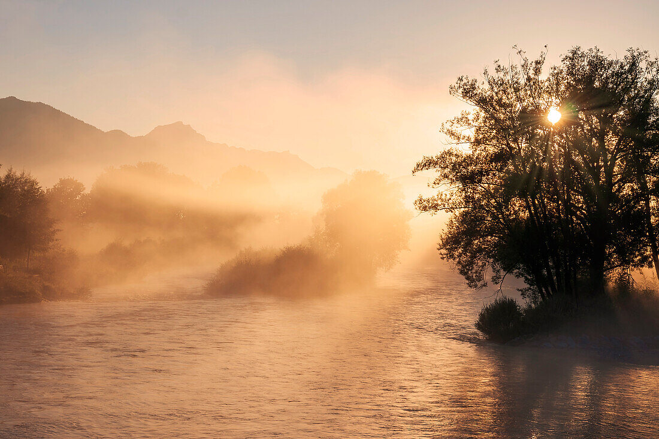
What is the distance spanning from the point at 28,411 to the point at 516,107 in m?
26.0

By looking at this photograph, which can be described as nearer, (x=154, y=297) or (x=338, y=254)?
(x=154, y=297)

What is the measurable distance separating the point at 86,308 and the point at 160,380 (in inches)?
928

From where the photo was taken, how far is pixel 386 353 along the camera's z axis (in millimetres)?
25250

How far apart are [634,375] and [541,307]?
7647mm

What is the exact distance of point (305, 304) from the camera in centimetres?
4669

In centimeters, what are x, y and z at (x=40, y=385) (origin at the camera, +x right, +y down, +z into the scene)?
(-955, 550, 1688)

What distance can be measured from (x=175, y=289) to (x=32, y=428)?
141 feet

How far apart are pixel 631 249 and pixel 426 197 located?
1144cm

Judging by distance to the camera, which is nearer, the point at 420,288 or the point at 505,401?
the point at 505,401

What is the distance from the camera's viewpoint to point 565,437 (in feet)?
41.4

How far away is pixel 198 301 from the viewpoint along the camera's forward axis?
151ft

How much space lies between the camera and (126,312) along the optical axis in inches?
1460

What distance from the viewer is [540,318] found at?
27.8 meters

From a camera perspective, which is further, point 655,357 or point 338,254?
point 338,254

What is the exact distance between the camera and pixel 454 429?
43.4 ft

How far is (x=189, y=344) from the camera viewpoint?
26.2 metres

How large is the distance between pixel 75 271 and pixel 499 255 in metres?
40.6

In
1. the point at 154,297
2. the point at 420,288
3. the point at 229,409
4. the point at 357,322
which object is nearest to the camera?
the point at 229,409

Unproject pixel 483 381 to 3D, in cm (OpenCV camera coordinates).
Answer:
(581, 612, 1933)

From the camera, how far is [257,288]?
54.6 metres

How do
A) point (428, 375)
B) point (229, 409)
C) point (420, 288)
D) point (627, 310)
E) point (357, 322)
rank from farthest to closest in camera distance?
point (420, 288) → point (357, 322) → point (627, 310) → point (428, 375) → point (229, 409)

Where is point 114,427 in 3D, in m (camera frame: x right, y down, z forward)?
(-5.34, 5.19, 12.71)
